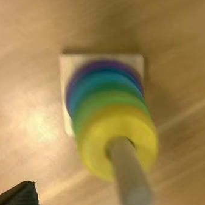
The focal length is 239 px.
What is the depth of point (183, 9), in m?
0.259
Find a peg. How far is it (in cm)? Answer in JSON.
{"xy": [129, 179], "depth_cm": 10.2}
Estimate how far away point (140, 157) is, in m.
0.149
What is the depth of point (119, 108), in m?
0.145
